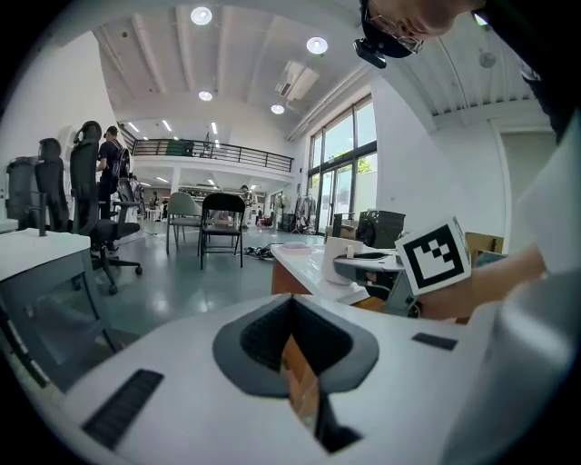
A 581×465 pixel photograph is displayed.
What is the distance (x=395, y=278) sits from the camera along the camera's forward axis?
0.150 metres

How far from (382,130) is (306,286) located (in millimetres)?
3635

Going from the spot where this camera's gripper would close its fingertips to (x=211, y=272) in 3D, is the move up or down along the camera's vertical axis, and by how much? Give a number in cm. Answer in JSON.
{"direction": "down", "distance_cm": 36.7}

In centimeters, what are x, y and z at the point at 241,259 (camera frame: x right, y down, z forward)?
(-54.6, 33.2, 147.9)

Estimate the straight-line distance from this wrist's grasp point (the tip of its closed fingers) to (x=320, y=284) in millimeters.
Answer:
170

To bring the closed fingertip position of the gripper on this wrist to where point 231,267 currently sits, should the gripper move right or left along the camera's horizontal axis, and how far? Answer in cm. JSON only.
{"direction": "left", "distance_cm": 64.4}

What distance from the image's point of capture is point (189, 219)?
5.337 feet

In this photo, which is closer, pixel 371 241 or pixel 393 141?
pixel 371 241

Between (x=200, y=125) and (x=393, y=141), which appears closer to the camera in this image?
(x=393, y=141)

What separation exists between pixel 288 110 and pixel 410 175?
5472 mm

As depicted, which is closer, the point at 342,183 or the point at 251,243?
the point at 251,243

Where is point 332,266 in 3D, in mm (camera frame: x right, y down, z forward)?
(82, 69, 248)

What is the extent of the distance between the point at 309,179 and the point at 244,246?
14.320 feet

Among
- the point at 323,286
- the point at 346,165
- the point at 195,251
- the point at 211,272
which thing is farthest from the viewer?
the point at 346,165

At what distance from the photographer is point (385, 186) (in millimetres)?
2361

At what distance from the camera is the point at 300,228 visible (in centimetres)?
493.2

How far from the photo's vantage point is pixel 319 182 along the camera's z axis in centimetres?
484.7

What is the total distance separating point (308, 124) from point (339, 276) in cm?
648.1

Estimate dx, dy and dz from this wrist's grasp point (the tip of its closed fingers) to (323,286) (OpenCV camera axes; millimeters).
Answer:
(59, 58, 143)

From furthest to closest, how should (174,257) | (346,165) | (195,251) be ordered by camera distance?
(346,165) → (195,251) → (174,257)

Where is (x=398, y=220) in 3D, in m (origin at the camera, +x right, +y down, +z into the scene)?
(1.577, -0.140, 1.666)

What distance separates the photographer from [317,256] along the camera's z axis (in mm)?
476

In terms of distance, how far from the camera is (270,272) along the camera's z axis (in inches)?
55.84

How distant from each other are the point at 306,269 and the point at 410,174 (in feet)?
9.264

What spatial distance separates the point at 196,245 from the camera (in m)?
2.018

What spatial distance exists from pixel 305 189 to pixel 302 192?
0.174 m

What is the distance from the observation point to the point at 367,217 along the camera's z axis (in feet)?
6.354
